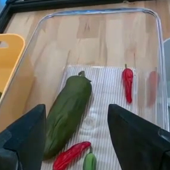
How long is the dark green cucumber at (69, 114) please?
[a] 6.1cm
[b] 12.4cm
b
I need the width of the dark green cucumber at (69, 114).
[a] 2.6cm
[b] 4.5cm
b
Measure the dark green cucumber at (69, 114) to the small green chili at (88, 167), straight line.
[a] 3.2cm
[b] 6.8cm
b
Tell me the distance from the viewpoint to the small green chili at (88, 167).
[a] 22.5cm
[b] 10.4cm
a
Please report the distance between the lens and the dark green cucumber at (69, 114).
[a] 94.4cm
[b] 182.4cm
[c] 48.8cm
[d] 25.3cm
d
